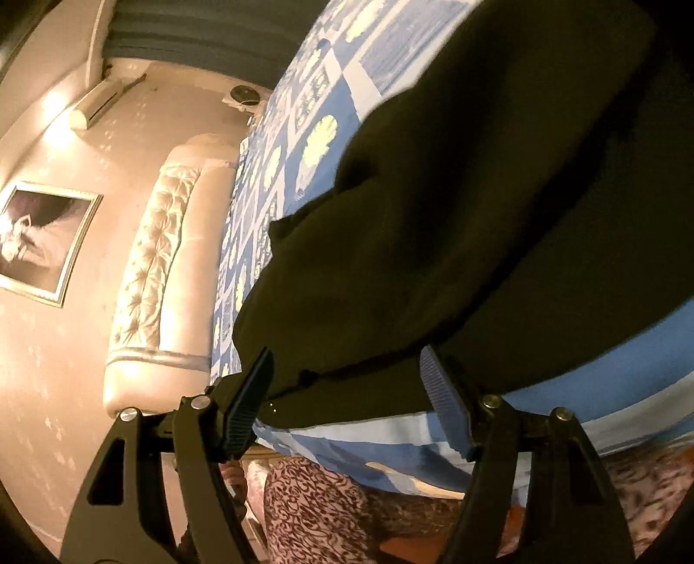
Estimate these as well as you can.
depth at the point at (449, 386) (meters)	0.08
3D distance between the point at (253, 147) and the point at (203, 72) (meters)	2.16
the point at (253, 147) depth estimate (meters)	1.27
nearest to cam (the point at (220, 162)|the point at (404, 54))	point at (404, 54)
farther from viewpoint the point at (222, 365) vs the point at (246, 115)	point at (246, 115)
